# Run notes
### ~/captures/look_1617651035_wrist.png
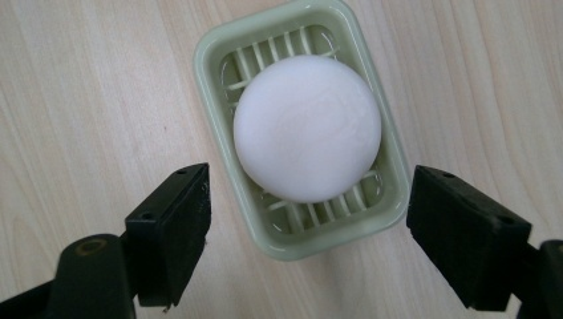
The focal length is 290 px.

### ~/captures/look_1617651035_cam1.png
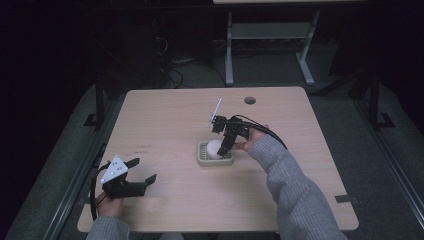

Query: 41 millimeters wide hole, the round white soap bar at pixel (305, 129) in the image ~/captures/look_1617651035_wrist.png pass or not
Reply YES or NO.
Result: NO
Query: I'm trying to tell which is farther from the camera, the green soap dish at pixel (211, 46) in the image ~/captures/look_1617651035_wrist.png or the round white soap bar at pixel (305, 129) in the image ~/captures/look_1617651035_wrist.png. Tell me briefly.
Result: The more distant is the green soap dish.
